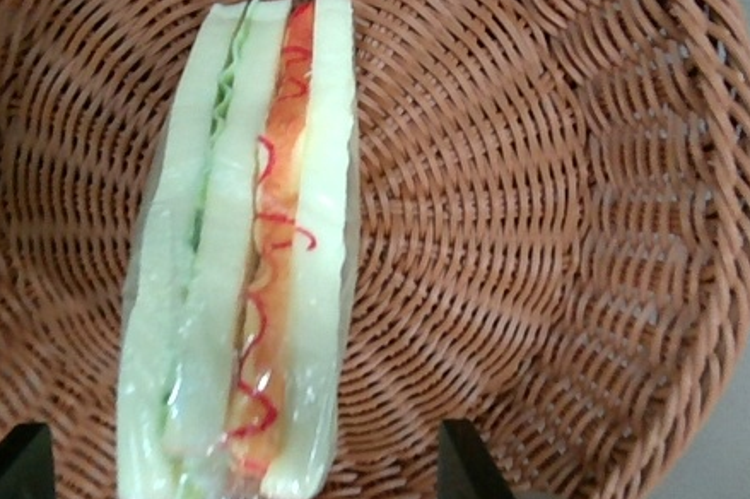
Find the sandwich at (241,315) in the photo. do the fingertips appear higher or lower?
lower
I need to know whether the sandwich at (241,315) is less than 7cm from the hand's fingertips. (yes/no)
yes
